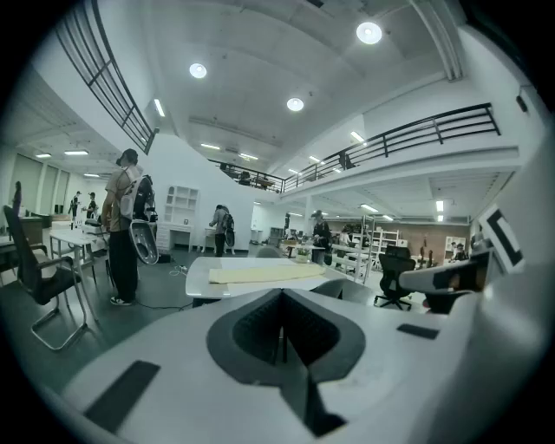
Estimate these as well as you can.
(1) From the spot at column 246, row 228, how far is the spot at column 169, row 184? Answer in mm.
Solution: 2961 mm
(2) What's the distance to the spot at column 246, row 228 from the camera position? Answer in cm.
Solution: 459.8 cm
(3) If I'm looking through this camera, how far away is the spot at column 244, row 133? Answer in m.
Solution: 6.280 m
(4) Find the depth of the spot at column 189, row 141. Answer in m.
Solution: 6.422 m
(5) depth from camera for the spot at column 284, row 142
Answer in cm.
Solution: 690.2 cm
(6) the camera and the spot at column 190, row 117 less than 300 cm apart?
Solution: nope
